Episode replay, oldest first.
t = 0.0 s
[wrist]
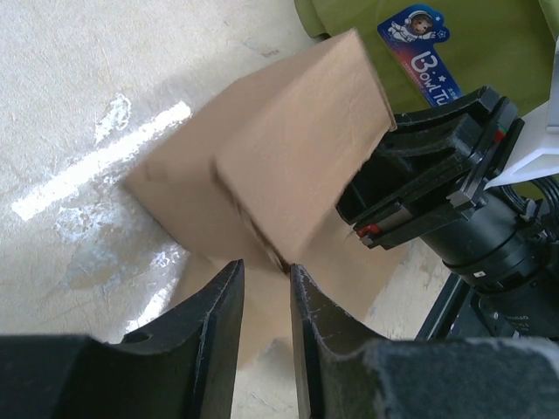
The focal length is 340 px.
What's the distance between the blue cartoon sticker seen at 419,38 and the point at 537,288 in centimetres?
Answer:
17.4 cm.
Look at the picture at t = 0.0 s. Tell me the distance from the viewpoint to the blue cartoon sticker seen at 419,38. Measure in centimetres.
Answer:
23.3 cm.
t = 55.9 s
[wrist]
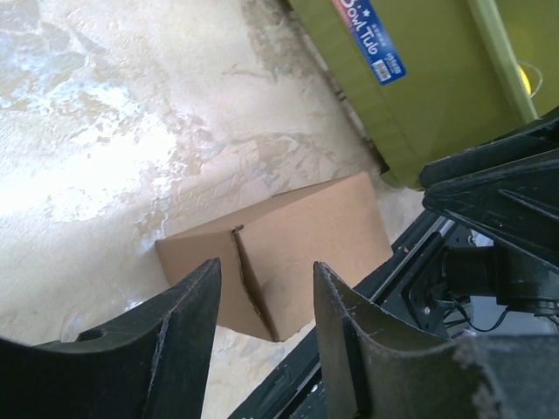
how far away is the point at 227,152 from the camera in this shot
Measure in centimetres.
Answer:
27.7 cm.
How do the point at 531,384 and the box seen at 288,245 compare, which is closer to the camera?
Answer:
The point at 531,384.
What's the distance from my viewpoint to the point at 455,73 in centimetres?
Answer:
26.3 cm.
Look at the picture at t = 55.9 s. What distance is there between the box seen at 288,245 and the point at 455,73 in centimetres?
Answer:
20.3 cm.
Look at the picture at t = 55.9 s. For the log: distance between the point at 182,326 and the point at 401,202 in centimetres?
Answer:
38.2 cm.
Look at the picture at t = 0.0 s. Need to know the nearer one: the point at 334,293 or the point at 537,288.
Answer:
The point at 537,288.
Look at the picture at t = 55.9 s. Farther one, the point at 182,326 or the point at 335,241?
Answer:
The point at 335,241.
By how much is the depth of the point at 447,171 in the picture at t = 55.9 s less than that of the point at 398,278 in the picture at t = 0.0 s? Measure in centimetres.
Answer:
13.1 cm.
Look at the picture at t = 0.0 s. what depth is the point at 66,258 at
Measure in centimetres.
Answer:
18.3 cm.
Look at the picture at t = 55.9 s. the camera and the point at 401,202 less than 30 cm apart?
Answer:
No.
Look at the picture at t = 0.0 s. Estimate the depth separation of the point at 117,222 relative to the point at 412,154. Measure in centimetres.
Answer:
3.0 cm.
